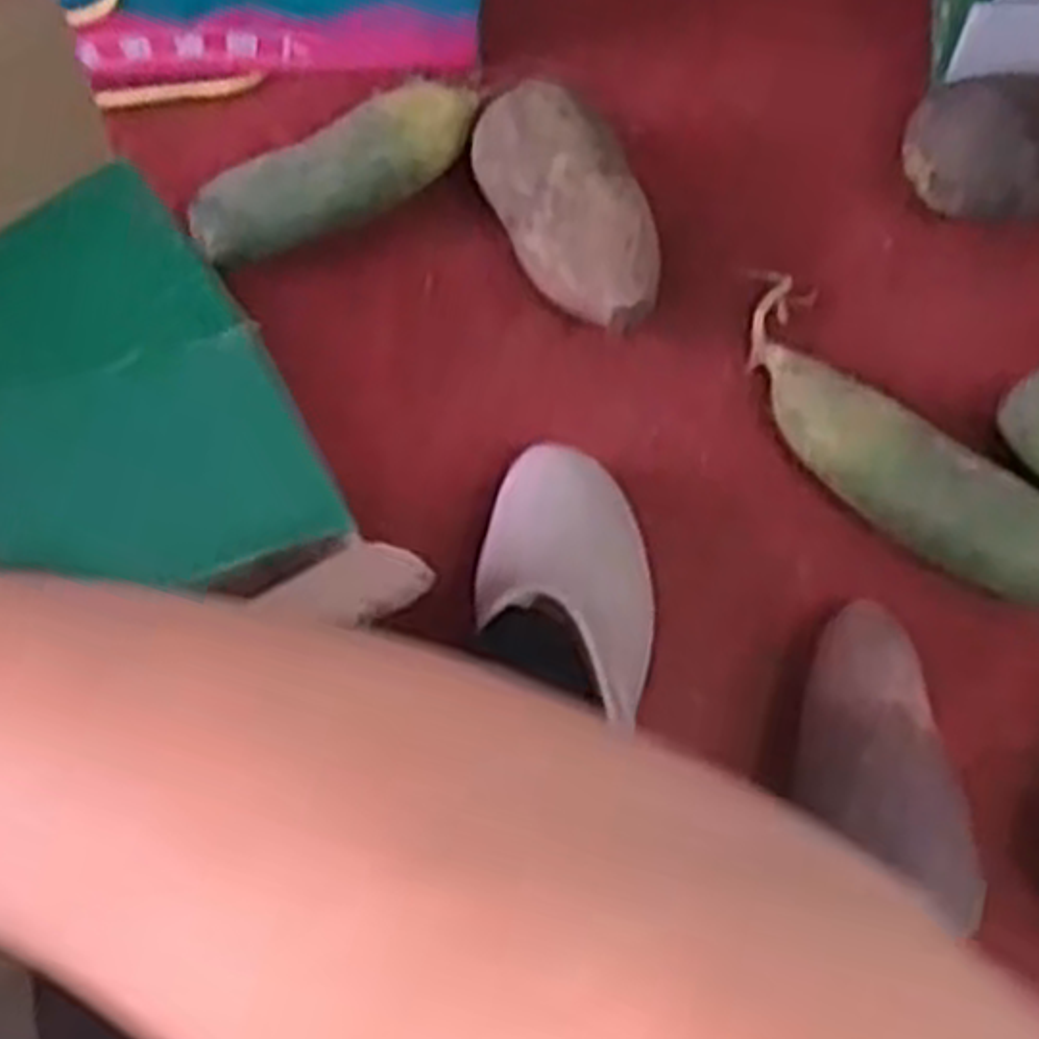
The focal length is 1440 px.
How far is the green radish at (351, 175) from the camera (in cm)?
79.3
